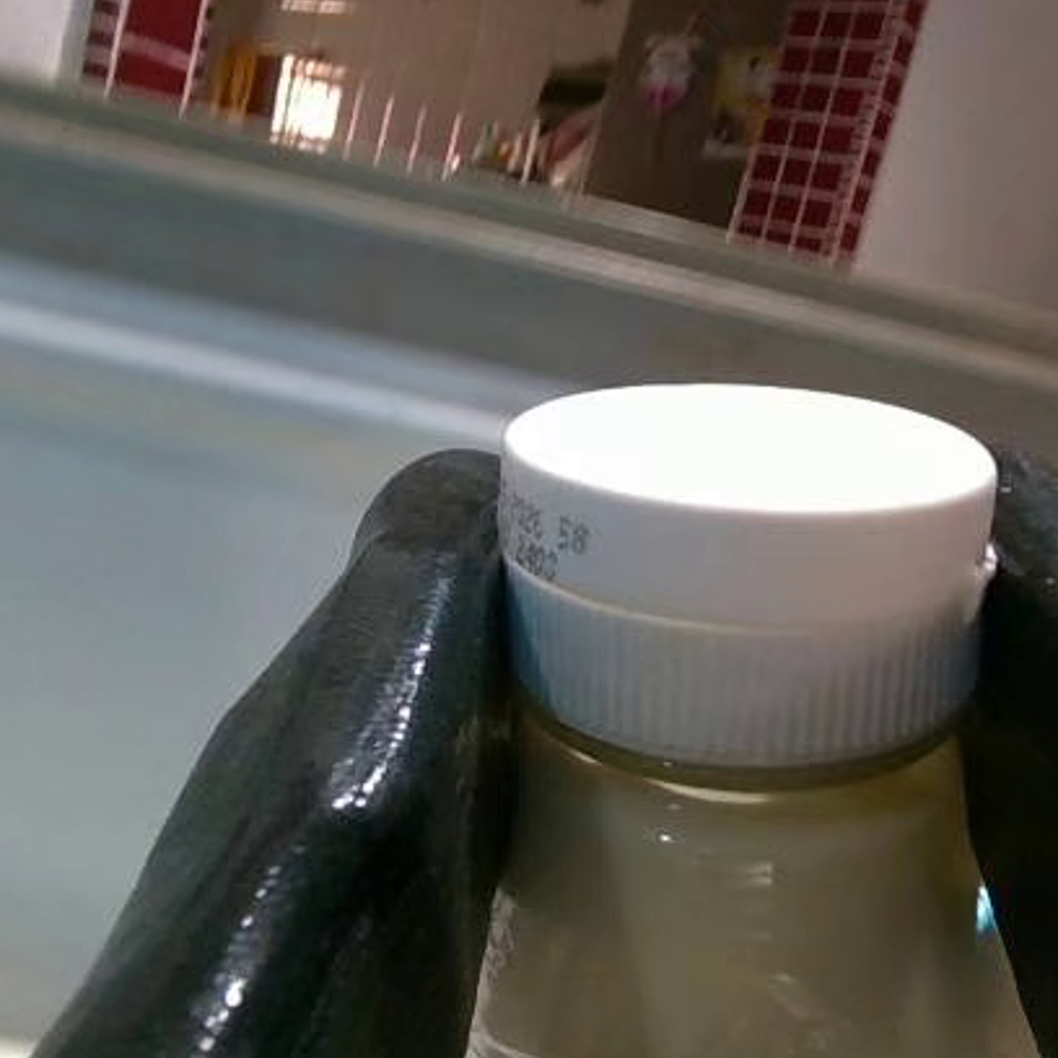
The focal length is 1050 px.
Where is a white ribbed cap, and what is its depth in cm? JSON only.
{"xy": [750, 566], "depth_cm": 6.3}
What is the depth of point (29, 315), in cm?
18.4
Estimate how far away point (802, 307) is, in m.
0.199
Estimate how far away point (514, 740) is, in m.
0.075
